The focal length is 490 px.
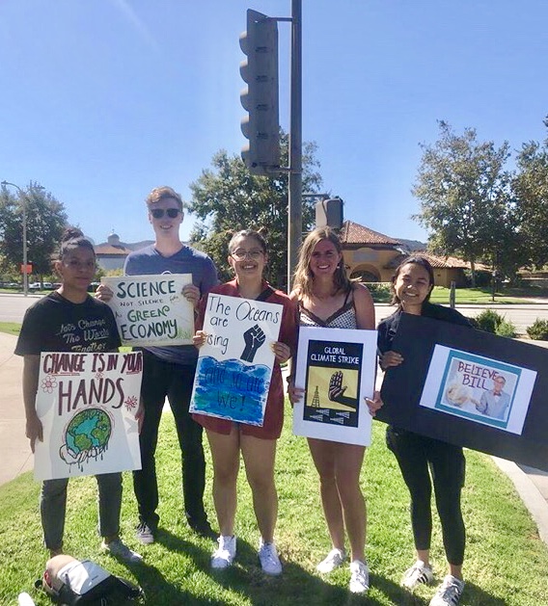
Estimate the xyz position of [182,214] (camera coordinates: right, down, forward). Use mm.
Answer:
(-625, -608, 3348)

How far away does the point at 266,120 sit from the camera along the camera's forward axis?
5.22m

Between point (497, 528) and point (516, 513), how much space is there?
0.39 m

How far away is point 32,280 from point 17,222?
1877 cm

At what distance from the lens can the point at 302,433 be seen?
2.90 m

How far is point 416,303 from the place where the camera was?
2.80 metres

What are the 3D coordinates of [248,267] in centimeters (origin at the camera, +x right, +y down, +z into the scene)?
(-15, -21, 290)

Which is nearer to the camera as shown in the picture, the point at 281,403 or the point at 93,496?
the point at 281,403

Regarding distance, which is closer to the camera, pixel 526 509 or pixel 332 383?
pixel 332 383

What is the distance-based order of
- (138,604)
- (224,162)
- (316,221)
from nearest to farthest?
1. (138,604)
2. (316,221)
3. (224,162)

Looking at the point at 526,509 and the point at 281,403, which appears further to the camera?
the point at 526,509

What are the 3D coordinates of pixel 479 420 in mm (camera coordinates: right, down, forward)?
(1132, 647, 2684)

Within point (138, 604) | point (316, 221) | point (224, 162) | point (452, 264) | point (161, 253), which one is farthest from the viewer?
point (452, 264)

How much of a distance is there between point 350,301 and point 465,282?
54137mm

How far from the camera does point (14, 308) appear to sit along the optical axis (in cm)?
2534

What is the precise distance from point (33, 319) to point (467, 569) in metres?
3.13

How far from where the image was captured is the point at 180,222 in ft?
11.0

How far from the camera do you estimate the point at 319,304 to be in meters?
2.93

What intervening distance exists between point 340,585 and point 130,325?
2098 millimetres

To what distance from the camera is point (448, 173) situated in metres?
37.4

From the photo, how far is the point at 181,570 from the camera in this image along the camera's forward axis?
313cm

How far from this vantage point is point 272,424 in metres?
2.90

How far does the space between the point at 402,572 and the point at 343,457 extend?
3.24ft
